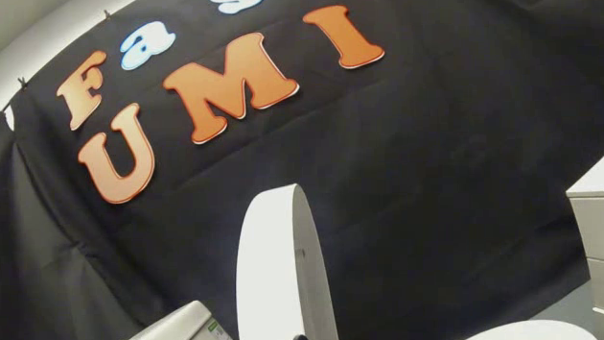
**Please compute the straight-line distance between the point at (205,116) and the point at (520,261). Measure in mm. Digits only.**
1360

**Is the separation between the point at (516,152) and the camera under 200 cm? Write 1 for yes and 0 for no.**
1

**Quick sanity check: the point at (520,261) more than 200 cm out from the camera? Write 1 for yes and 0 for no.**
0

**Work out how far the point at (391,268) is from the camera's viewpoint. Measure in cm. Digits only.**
100.7

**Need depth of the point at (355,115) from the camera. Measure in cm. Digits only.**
107.9

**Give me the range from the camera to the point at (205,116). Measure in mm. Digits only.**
1107

